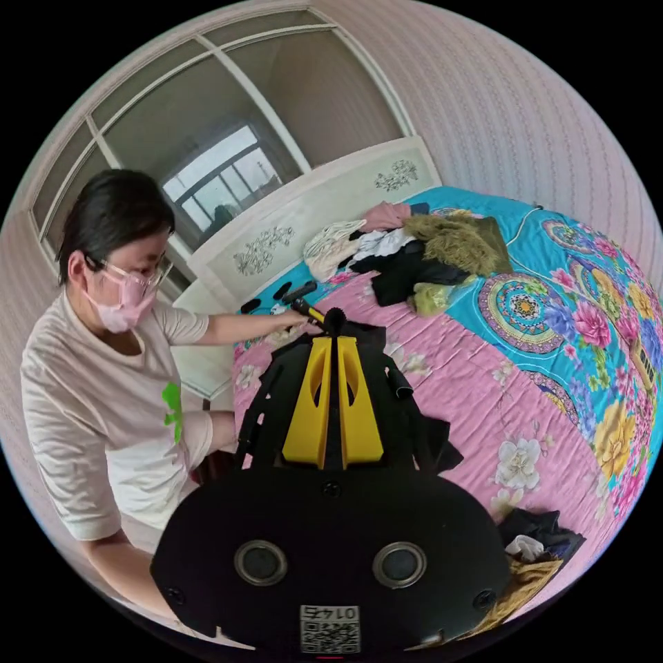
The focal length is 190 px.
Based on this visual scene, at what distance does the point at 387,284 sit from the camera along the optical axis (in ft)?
2.175

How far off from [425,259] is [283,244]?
0.812m

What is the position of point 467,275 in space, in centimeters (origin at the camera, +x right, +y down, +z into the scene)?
(41.1, -19.1, 48.8)

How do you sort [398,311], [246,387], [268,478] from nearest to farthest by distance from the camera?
[268,478] < [398,311] < [246,387]

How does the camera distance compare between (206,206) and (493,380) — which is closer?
(493,380)

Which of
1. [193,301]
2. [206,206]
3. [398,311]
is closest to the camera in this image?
[398,311]

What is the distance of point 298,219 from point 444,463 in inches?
48.32

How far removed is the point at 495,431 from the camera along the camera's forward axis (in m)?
0.290

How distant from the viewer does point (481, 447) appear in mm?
289

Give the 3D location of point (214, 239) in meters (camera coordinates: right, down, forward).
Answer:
(-0.672, -0.555, 0.897)

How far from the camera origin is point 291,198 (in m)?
0.908

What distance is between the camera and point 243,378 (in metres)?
0.769

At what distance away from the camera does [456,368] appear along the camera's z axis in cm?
41.7

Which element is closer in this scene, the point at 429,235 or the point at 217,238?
the point at 429,235

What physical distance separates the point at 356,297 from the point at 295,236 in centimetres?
60.4

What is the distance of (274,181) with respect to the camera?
0.899 meters

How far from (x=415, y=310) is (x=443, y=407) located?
0.297m

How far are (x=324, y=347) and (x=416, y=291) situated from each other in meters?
0.501

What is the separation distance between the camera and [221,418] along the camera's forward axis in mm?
668

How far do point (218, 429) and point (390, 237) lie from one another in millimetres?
1069

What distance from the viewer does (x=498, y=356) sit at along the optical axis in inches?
14.66

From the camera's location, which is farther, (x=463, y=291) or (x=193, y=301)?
(x=193, y=301)

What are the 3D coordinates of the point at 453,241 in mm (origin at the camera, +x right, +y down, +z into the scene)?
(367, -293, 478)
